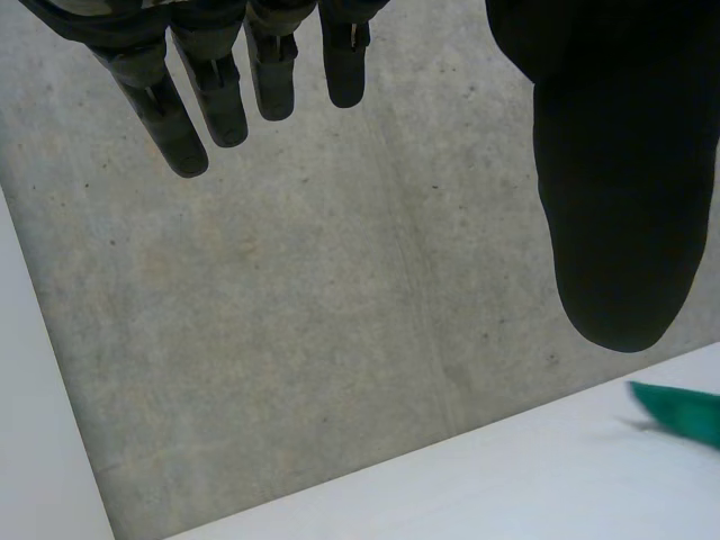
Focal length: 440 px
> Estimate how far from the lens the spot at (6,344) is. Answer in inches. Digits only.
22
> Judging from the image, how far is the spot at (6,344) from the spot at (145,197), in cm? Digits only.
27
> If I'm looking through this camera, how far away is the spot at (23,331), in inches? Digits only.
24
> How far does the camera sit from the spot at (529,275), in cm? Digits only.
78
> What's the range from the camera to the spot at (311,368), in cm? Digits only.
73
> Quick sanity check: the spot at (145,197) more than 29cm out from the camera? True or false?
true
